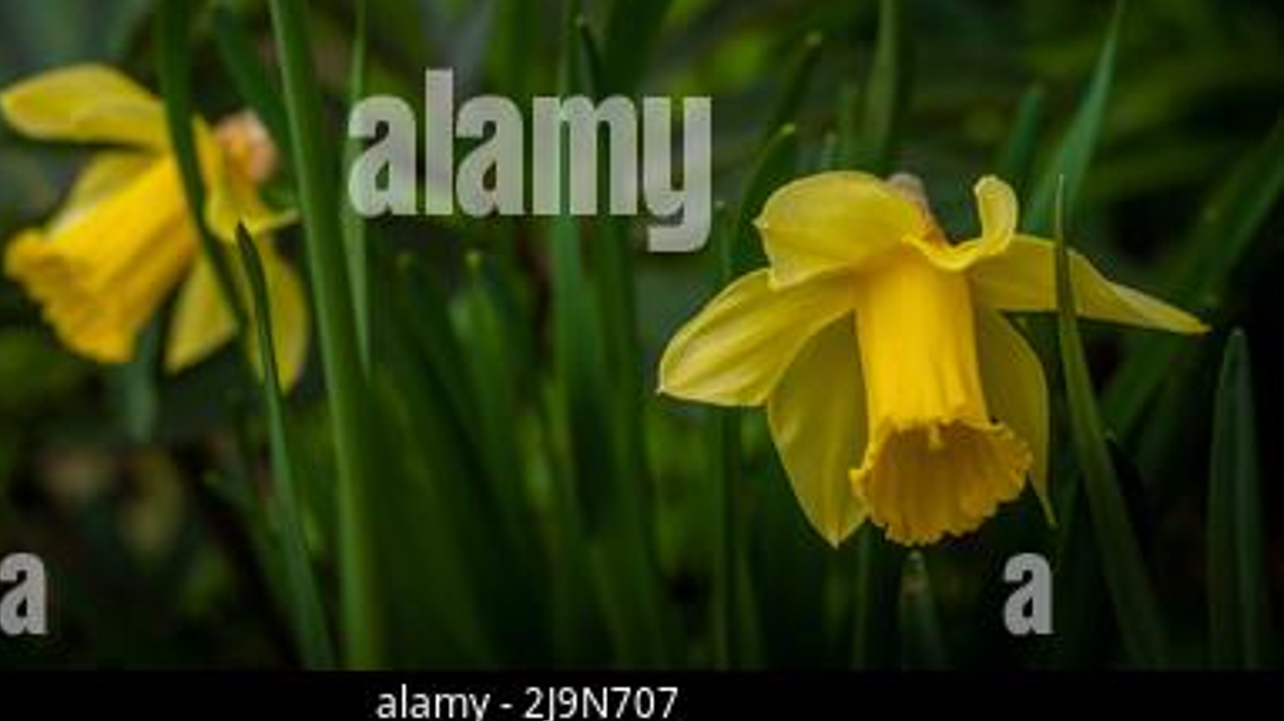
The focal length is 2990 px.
### The yellow daffodil flower located at <896, 353> — real length?
a) 11.0 cm
b) 7.7 cm
c) 15.6 cm
b) 7.7 cm

### What is the direct line distance between the green stem located at <320, 259> and the yellow petal located at <1087, 290>?
a) 11.8 cm
b) 22.0 cm
a) 11.8 cm

### What's the end-to-end length of the yellow petal located at <1087, 290>?
a) 3.6 cm
b) 2.4 cm
a) 3.6 cm

### What depth would a depth sensor at the camera report for the yellow daffodil flower located at <896, 353>?
a) 43.9 cm
b) 26.6 cm
a) 43.9 cm

